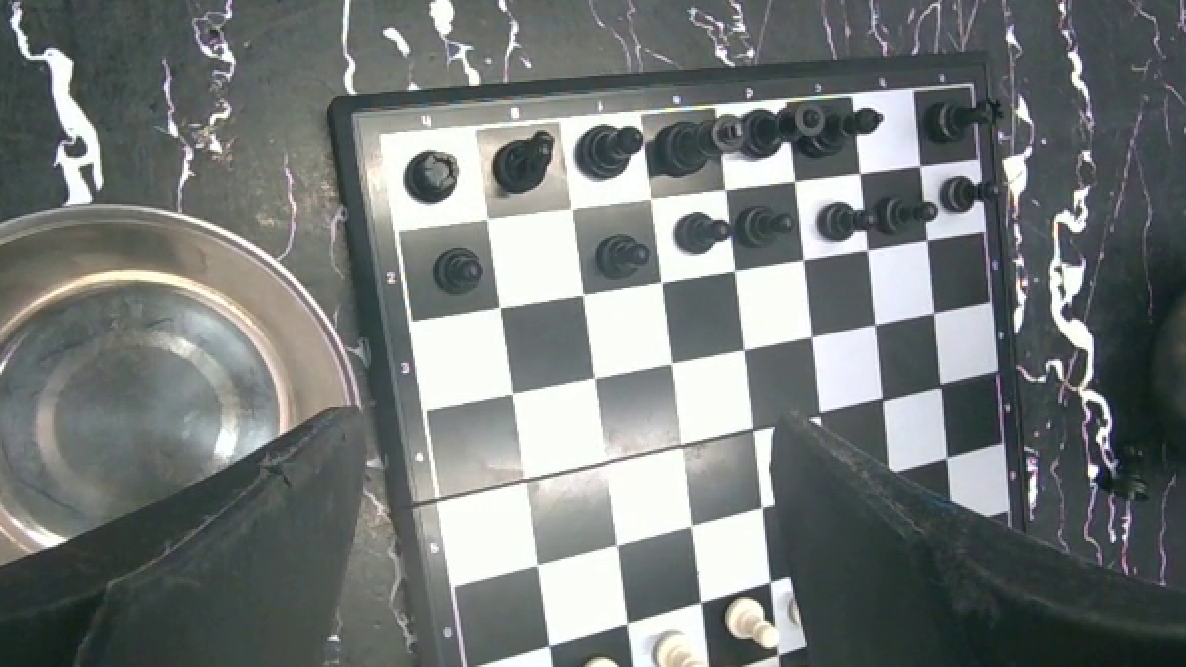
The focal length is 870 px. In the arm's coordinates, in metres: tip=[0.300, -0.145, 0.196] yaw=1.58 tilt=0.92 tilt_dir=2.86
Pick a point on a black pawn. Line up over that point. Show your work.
Black pawn: pixel (460, 270)
Where the gripper would land: (408, 375)
Gap right in the image ≈ 0.017 m
Gap up in the image ≈ 0.037 m
Image right, in the arm's axes = (cos(yaw), sin(yaw)) = (cos(1.58), sin(1.58)) = (-0.009, 1.000)
Image up, in the arm's axes = (-sin(yaw), cos(yaw)) = (-1.000, -0.009)
Move = gap right * image right + gap up * image up = 0.017 * (-0.009, 1.000) + 0.037 * (-1.000, -0.009) = (-0.037, 0.017) m
Goal = tip + move = (0.300, -0.145) + (-0.037, 0.017) = (0.263, -0.128) m
Distance to move = sqrt((-0.037)^2 + 0.017^2) = 0.041 m
Lined up already (within 0.02 m)? 0.041 >= 0.02, so no
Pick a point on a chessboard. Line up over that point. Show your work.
Chessboard: pixel (677, 258)
Where the gripper would land: (408, 375)
Gap right in the image ≈ 0.101 m
Gap up in the image ≈ 0.043 m
Image right, in the arm's axes = (cos(yaw), sin(yaw)) = (cos(1.58), sin(1.58)) = (-0.009, 1.000)
Image up, in the arm's axes = (-sin(yaw), cos(yaw)) = (-1.000, -0.009)
Move = gap right * image right + gap up * image up = 0.101 * (-0.009, 1.000) + 0.043 * (-1.000, -0.009) = (-0.044, 0.101) m
Goal = tip + move = (0.300, -0.145) + (-0.044, 0.101) = (0.256, -0.044) m
Distance to move = sqrt((-0.044)^2 + 0.101^2) = 0.110 m
Lined up already (within 0.02 m)? 0.110 >= 0.02, so no
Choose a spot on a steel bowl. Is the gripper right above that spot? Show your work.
Steel bowl: pixel (102, 348)
Where the gripper would land: (408, 375)
Gap right in the image ≈ -0.096 m
Gap up in the image ≈ 0.010 m
Image right, in the arm's axes = (cos(yaw), sin(yaw)) = (cos(1.58), sin(1.58)) = (-0.009, 1.000)
Image up, in the arm's axes = (-sin(yaw), cos(yaw)) = (-1.000, -0.009)
Move = gap right * image right + gap up * image up = -0.096 * (-0.009, 1.000) + 0.010 * (-1.000, -0.009) = (-0.009, -0.096) m
Goal = tip + move = (0.300, -0.145) + (-0.009, -0.096) = (0.291, -0.241) m
Distance to move = sqrt((-0.009)^2 + (-0.096)^2) = 0.096 m
Lined up (within 0.02 m)? 0.096 >= 0.02, so no
